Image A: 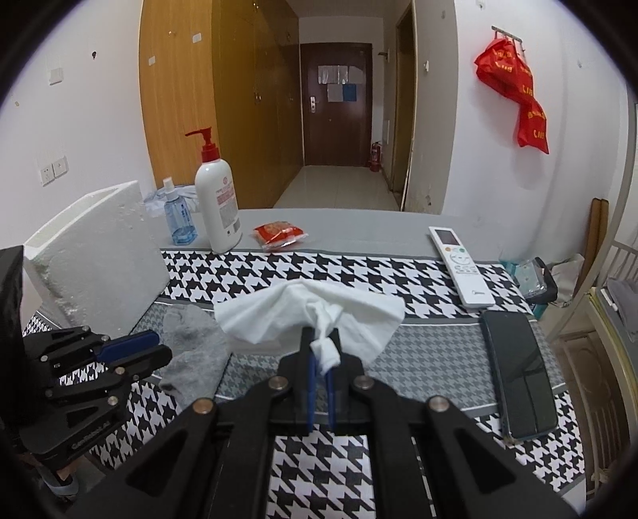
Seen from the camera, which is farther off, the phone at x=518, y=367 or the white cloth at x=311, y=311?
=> phone
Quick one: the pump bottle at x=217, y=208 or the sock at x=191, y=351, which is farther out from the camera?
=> pump bottle
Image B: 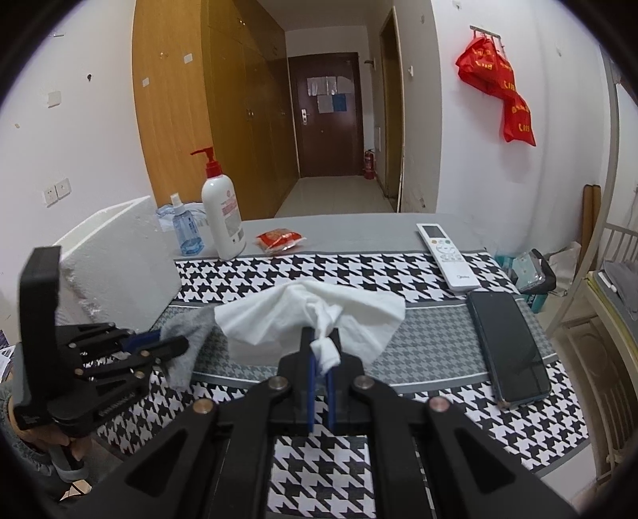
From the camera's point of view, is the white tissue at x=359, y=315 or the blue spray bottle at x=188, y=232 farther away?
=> blue spray bottle
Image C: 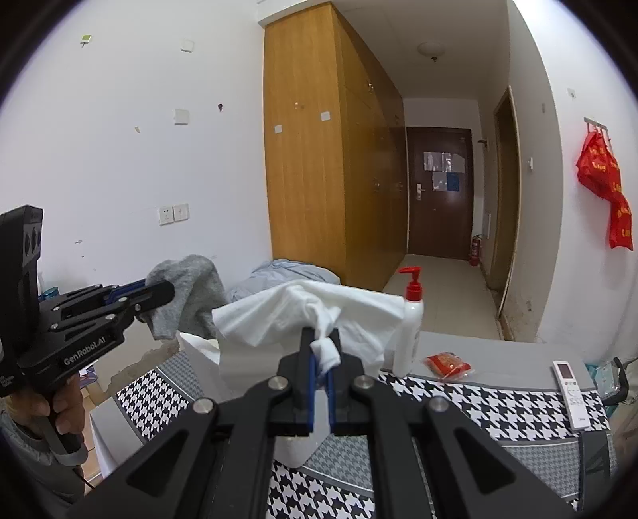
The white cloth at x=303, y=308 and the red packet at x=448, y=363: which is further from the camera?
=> red packet
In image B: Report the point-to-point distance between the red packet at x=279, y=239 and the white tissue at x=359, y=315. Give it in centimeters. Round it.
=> 30
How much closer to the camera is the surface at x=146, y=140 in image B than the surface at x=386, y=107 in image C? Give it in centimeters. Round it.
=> 99
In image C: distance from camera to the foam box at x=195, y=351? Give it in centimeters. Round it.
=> 25
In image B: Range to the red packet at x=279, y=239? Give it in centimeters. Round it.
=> 41
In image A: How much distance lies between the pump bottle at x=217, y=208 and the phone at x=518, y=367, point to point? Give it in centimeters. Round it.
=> 44
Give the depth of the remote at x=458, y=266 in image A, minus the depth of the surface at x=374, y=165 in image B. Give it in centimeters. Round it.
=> -306
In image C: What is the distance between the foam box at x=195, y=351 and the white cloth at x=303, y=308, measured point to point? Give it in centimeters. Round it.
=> 20
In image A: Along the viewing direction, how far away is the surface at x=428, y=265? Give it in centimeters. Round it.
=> 34
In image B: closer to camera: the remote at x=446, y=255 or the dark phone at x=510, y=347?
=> dark phone
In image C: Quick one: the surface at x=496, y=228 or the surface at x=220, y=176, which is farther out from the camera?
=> surface at x=496, y=228
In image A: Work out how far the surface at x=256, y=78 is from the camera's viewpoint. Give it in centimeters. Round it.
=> 147
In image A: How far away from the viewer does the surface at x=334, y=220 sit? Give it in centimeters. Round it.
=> 45
